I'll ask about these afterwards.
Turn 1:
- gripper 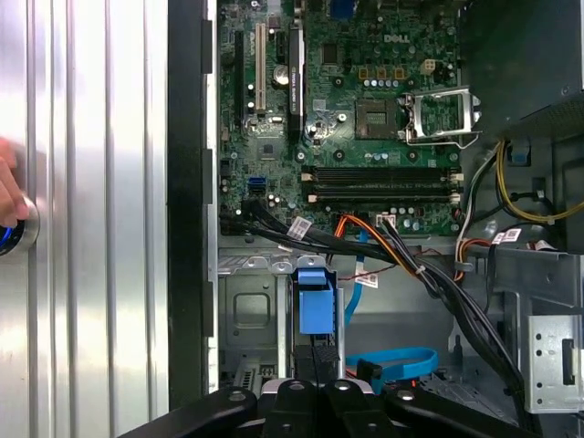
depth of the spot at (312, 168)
It's roughly 34.7 centimetres from the lens.
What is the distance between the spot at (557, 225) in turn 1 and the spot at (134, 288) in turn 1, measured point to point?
Approximately 43.6 centimetres.
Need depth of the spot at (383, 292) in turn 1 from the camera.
Estimated at 38.1 centimetres.
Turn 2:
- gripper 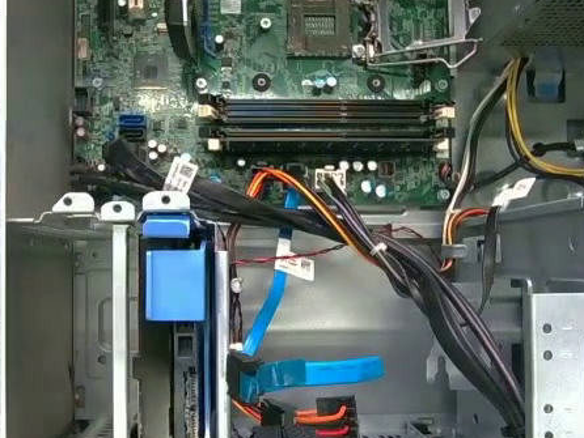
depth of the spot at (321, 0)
Roughly 34.8 centimetres from the viewpoint.
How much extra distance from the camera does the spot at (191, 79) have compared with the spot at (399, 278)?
By about 5.6 centimetres.
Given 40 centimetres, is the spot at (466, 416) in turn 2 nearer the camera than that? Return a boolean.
true
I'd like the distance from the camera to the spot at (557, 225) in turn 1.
The spot at (557, 225) in turn 1 sits about 36.1 centimetres away.
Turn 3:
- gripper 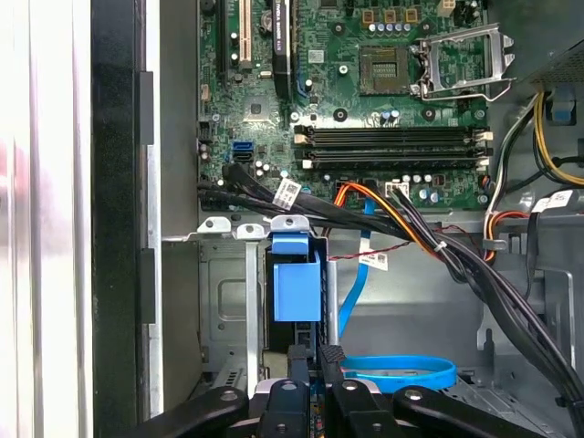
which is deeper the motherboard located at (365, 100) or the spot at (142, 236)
Probably the motherboard located at (365, 100).
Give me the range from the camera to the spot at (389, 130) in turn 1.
Close to 36.4 centimetres.
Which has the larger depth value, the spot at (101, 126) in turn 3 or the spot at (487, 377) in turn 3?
The spot at (487, 377) in turn 3 is deeper.
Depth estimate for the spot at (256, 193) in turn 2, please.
The camera is 29.5 centimetres from the spot at (256, 193) in turn 2.
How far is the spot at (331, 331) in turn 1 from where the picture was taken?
22.3 centimetres or so.
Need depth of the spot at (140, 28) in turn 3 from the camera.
Maybe 15.2 centimetres.
